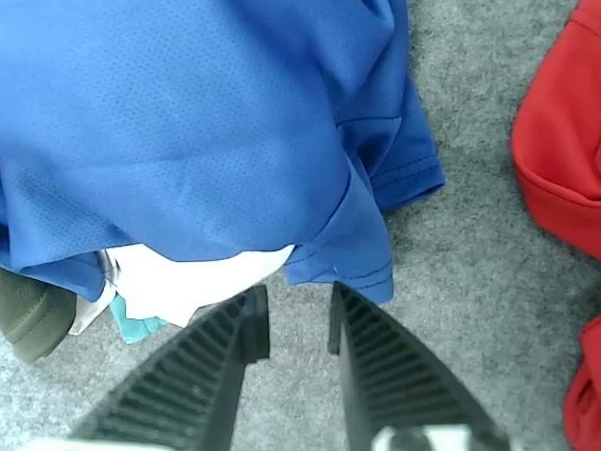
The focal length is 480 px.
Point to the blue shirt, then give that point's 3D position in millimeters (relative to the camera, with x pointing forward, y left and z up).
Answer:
(202,102), at (134, 28, 35)

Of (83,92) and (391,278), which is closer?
(83,92)

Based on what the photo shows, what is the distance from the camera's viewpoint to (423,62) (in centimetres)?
23.4

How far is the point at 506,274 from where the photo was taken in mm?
242

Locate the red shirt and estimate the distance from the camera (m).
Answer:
[582,122], 0.222 m

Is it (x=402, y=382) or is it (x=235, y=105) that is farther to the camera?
(x=235, y=105)

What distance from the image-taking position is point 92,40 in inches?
5.06

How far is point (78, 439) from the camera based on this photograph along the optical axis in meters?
0.077

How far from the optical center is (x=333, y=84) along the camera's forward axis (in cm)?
16.8

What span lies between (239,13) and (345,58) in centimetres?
4.6

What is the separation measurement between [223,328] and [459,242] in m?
0.163

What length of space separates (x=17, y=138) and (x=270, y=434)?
191mm

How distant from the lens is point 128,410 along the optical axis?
3.38 inches

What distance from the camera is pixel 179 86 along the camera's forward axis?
0.132 m

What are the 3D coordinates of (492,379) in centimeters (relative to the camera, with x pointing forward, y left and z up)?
(24.7, -9.8, -7.8)

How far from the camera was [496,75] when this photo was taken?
0.234 metres

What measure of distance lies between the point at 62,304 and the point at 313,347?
124 mm

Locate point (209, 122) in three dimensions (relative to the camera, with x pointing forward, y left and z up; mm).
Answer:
(136, 26, 29)

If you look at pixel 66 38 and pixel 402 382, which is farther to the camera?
pixel 66 38
